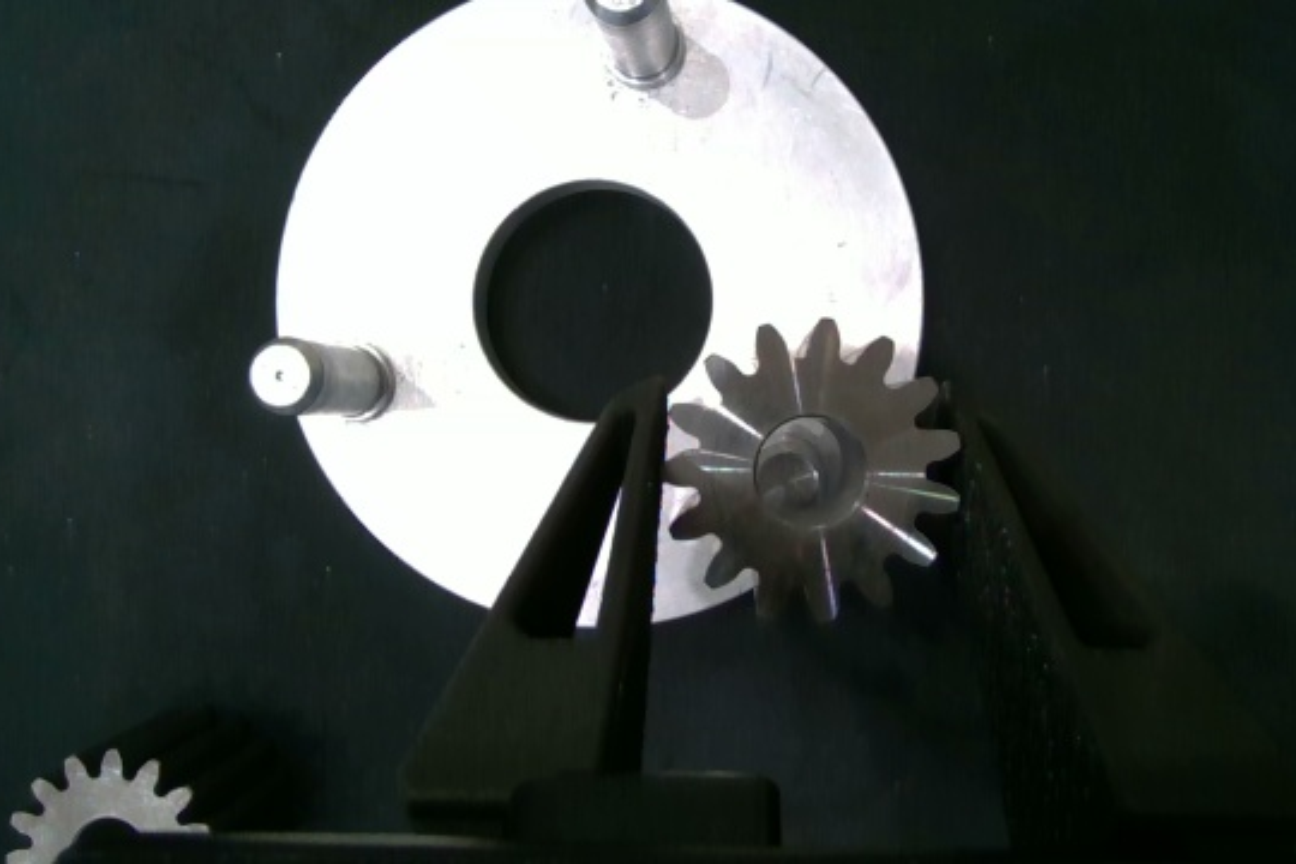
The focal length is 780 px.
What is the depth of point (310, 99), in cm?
17.1
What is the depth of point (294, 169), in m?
0.171
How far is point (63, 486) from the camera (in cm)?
17.5
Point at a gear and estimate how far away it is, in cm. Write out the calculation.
Position in the image: (812, 457)
Edges: (806, 600), (817, 324)
Apparent size = √((817 − 806)² + (600 − 324)²) = 276 px
Physical size ≈ 4.0 cm
Distance = focal length × physical size ÷ apparent size = 780 × 4.0 ÷ 276 = 11.3 cm
